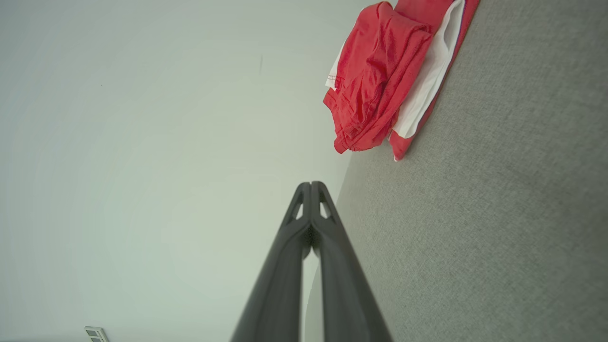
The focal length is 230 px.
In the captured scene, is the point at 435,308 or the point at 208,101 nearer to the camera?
the point at 435,308

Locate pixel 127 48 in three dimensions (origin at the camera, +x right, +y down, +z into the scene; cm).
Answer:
(-36.2, -24.7, 46.2)

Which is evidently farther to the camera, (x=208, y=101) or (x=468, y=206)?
(x=208, y=101)

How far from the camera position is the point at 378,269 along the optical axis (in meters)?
0.28

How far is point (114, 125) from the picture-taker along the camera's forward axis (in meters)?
0.53

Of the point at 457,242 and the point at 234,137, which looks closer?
the point at 457,242

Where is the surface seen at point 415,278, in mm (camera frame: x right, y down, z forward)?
(104, 103, 217)

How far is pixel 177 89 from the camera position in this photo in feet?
1.68

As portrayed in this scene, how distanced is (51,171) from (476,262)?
850mm

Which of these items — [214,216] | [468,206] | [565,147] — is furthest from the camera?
[214,216]

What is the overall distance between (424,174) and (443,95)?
7.4 centimetres

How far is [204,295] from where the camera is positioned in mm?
786

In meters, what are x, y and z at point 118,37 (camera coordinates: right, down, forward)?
(-0.373, -0.264, 0.449)

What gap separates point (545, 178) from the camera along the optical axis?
12.1cm

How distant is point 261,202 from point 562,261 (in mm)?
613

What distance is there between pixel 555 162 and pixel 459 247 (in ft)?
0.28

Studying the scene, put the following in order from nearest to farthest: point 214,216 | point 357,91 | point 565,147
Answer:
point 565,147
point 357,91
point 214,216

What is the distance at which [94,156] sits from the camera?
1.815ft

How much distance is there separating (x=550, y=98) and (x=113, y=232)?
2.869 ft

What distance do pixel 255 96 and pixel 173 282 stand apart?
652 mm

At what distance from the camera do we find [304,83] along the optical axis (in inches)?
20.41

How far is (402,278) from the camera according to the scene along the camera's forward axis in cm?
23.6

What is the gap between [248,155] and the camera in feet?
1.97
